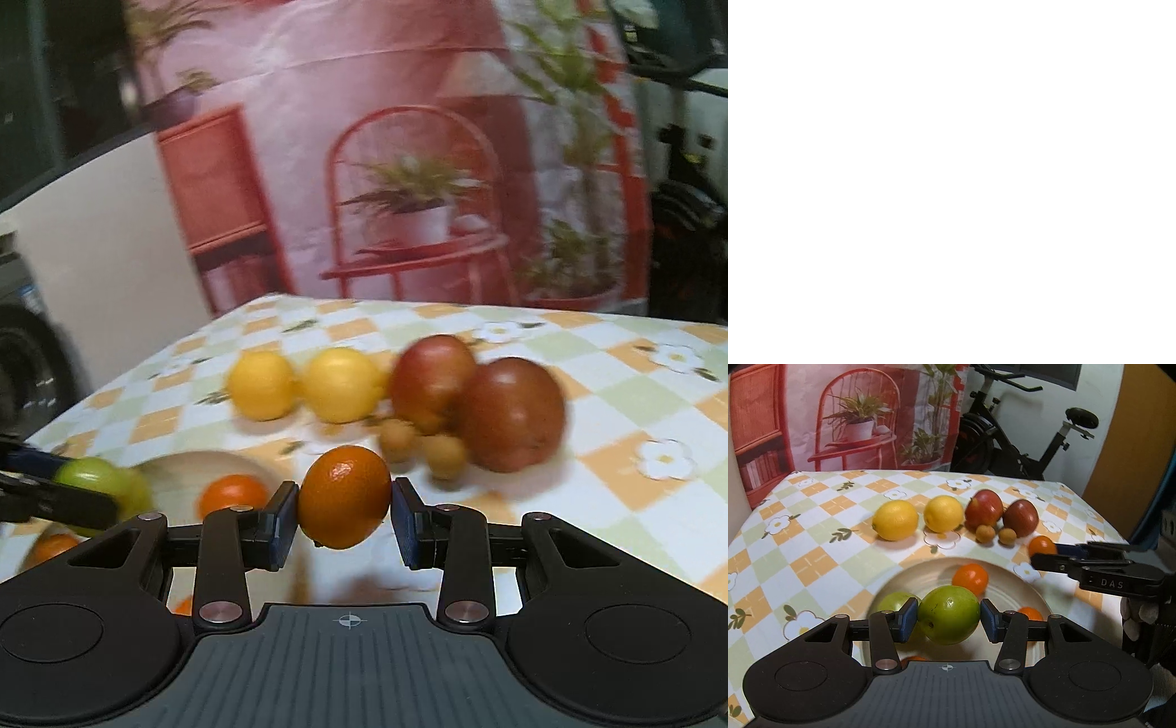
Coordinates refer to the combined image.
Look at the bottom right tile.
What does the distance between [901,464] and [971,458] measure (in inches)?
21.57

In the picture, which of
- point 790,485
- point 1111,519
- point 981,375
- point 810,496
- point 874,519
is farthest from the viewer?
point 981,375

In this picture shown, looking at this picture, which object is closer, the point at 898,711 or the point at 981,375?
the point at 898,711

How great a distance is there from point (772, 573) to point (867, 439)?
0.78 m

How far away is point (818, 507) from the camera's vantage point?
0.33 metres

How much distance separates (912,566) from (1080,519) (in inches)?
17.25

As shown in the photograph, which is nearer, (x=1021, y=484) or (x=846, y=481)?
(x=846, y=481)

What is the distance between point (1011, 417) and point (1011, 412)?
42 millimetres

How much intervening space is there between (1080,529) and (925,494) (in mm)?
352

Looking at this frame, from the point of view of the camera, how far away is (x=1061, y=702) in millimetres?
37

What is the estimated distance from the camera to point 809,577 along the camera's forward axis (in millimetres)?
222

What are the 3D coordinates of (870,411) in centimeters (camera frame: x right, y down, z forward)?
(-32.7, -60.1, 69.2)

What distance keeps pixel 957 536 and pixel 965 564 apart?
0.08 m

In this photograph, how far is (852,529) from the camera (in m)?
0.30

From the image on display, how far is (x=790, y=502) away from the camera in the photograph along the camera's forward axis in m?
0.33

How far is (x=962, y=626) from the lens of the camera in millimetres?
133

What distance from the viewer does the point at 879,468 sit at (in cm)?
92.3

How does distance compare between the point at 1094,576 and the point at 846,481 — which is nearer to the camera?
the point at 1094,576

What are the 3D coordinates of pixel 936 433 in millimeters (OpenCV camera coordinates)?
(-65, -701, 1090)

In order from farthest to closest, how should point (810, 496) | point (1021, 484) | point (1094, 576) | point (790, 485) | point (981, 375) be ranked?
point (981, 375) → point (1021, 484) → point (790, 485) → point (810, 496) → point (1094, 576)

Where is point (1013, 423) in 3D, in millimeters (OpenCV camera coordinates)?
(484, -960, 1278)

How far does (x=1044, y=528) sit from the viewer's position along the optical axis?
0.38 m

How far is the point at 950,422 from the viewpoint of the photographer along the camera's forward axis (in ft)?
3.65
